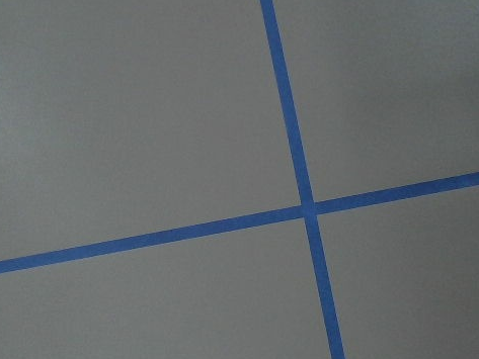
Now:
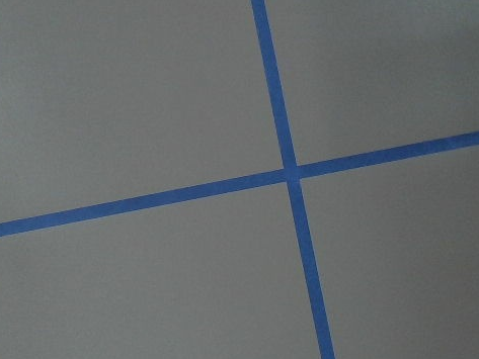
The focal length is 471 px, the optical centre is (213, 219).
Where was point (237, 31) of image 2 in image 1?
[256, 74]
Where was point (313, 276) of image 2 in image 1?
[330, 309]
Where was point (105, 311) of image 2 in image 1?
[130, 341]
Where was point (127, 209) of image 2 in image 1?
[151, 243]
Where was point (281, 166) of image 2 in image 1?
[298, 202]
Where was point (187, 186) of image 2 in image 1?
[209, 221]
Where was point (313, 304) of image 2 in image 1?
[330, 336]
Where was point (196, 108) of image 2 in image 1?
[218, 147]
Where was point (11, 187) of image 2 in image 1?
[43, 221]
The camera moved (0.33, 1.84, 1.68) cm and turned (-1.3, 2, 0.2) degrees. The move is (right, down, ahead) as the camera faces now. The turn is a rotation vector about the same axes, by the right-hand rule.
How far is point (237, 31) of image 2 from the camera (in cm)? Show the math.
Match in image 1: (256, 74)
Lens distortion: small
With the camera's turn undone = (256, 74) rotated by (1.3, -2, -0.2) degrees = (239, 62)
Parallax in y = 62 − 31 = 31 px
Pixels from centre = 62 − 219 = -157 px
Depth = (focal length × move down − pixels from centre × move ahead) ÷ parallax = (471 × 1.84 − (-157) × 1.68) ÷ 31 = (866.64 − (-263.76)) ÷ 31 = 1130.4 ÷ 31 = 36.5 cm
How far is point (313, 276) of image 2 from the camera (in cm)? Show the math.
Match in image 1: (330, 309)
Lens distortion: small
With the camera's turn undone = (330, 309) rotated by (1.3, -2, -0.2) degrees = (313, 297)
Parallax in y = 297 − 276 = 21 px
Pixels from centre = 297 − 219 = 78 px
Depth = (focal length × move down − pixels from centre × move ahead) ÷ parallax = (471 × 1.84 − 78 × 1.68) ÷ 21 = (866.64 − 131.04) ÷ 21 = 735.6 ÷ 21 = 35.0 cm
